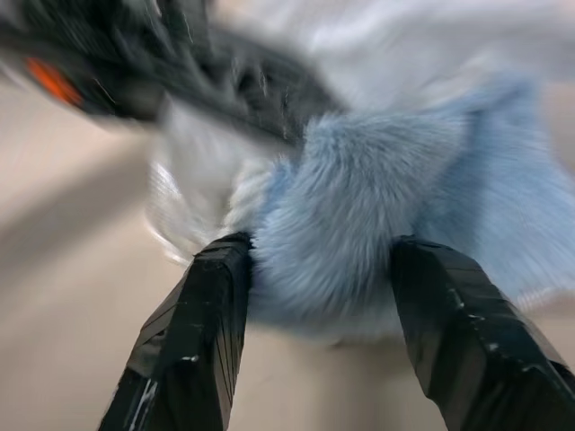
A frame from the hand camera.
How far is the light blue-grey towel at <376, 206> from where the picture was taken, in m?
Approx. 0.083 metres.
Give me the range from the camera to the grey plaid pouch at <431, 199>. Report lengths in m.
Not found.
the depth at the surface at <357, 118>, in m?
Approx. 0.081 metres.
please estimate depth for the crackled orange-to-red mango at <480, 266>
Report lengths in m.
No crackled orange-to-red mango in this image.
